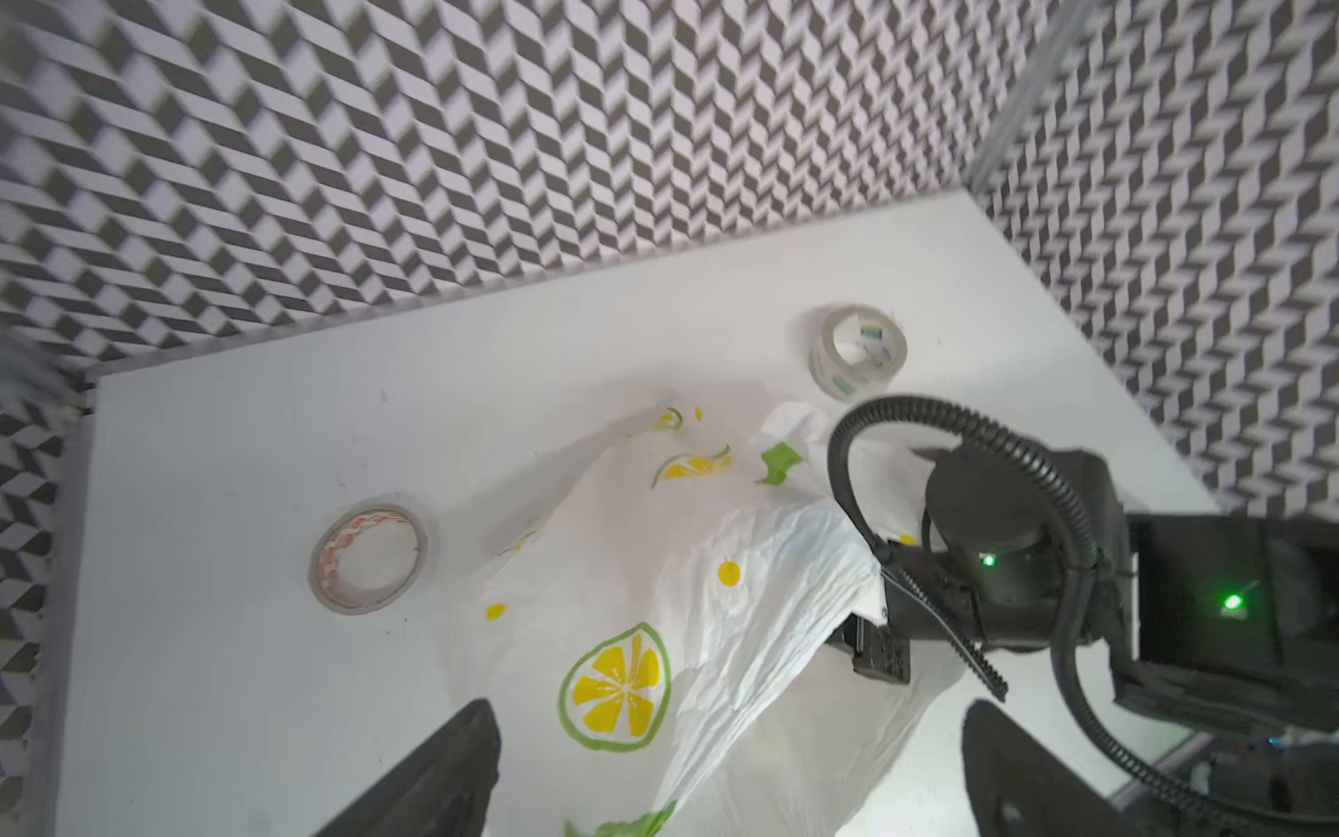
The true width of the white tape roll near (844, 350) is 3.8 inches.
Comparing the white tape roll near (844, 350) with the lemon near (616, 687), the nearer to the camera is the lemon.
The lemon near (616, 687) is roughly 2.5 inches across.
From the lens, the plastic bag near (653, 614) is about 9.9 inches away.
